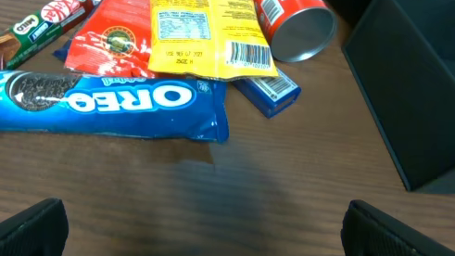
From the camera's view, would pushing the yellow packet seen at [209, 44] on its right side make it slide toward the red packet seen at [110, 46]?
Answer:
yes
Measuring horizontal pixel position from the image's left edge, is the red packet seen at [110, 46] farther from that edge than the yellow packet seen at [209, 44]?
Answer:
no
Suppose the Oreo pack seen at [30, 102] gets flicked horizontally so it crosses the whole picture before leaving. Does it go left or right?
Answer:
right
